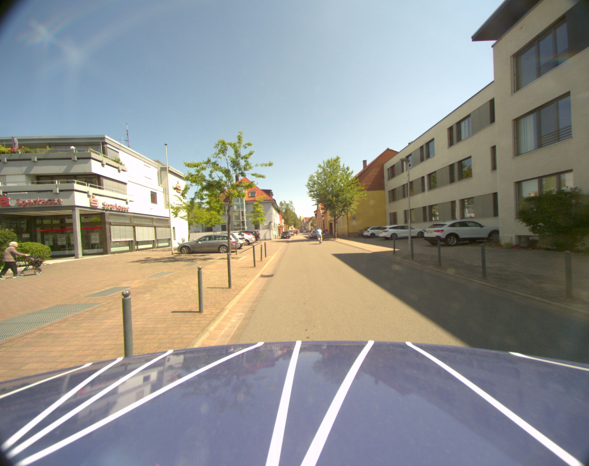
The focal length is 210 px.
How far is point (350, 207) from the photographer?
29.5 m

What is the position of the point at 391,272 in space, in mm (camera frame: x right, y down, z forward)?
(3567, 1425, 7707)

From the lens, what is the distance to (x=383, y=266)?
8.85m

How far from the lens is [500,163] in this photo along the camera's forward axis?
11586mm

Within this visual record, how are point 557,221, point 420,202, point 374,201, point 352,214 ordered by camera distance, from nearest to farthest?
point 557,221 < point 420,202 < point 352,214 < point 374,201

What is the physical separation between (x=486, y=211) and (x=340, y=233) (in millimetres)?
23943

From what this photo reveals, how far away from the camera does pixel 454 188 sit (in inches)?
729

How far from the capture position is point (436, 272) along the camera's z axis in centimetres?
726

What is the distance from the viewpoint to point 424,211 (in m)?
23.2

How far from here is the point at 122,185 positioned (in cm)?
1911

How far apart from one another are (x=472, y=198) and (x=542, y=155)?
7.63 m

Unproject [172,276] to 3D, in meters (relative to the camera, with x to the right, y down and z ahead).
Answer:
(-4.90, 1.74, 8.73)

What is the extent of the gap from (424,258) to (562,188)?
671cm

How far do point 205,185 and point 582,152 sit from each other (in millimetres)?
16713

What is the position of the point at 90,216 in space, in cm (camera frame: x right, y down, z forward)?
(-1535, -127, 1653)

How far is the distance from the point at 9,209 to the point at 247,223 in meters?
27.1

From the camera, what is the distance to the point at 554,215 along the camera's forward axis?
7.87 m

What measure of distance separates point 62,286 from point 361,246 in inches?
681

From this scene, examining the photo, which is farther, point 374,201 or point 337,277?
point 374,201

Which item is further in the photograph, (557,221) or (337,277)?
(557,221)

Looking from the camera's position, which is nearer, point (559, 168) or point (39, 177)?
point (559, 168)

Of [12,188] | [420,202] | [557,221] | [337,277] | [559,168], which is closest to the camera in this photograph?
[337,277]

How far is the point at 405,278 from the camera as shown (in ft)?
22.3
